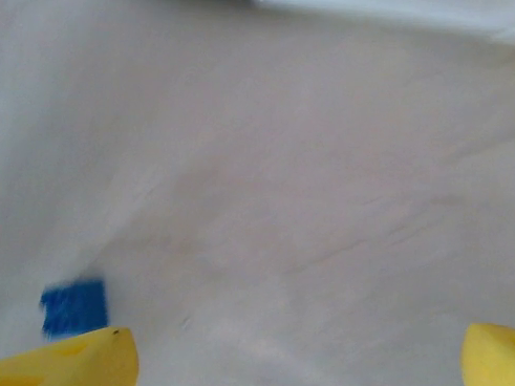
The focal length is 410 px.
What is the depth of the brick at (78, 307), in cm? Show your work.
True size: about 3.6 cm
Edges: (44, 314), (105, 302)
Size in pixels = sqrt((105 - 44)^2 + (314 - 302)^2) = 62 px
Depth = focal length * true size / size in pixels = 410 * 3.6 / 62 = 23.8 cm
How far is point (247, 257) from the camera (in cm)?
21.8
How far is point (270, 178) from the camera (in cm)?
21.6
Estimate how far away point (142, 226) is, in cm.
25.0
